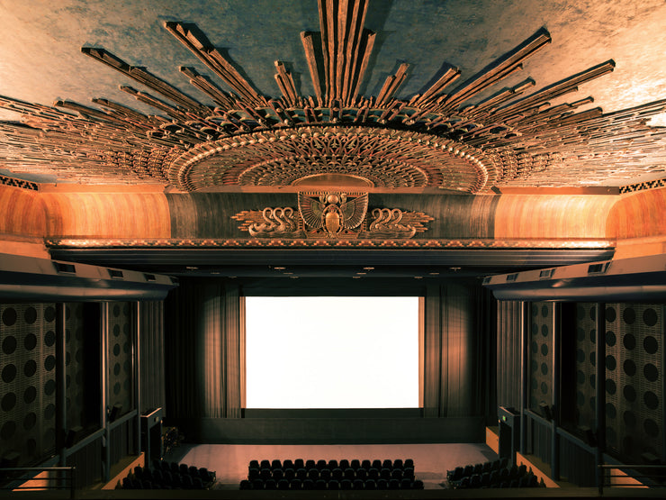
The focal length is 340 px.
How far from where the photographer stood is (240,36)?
5.11 ft

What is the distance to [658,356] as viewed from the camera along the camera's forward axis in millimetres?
5430

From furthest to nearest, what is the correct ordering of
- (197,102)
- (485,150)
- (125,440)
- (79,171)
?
(125,440) > (79,171) > (485,150) > (197,102)

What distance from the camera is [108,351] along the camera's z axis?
7891 mm

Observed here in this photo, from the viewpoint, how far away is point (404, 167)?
301 centimetres

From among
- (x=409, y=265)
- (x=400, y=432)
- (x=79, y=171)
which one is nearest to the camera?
(x=79, y=171)

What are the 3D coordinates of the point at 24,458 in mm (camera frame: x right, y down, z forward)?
(-5245, 3538, 5742)

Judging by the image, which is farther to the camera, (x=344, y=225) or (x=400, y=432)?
(x=400, y=432)

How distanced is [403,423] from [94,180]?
10.7 meters

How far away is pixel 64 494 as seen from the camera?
327 cm

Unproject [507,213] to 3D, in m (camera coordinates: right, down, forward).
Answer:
(2.85, -0.60, 5.53)

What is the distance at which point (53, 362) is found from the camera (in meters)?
6.52

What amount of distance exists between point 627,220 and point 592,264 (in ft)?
4.33

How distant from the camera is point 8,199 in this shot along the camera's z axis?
16.6 feet

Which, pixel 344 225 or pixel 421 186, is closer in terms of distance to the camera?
pixel 421 186

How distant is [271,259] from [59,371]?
4658 mm

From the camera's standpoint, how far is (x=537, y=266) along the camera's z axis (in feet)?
20.8

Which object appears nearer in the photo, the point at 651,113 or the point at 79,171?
the point at 651,113

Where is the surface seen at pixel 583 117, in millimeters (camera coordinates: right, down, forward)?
(1681, -888, 2264)

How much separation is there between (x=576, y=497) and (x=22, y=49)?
515cm

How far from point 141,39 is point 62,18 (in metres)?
0.29

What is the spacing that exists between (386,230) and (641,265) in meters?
3.18

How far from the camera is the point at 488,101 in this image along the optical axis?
79.4 inches
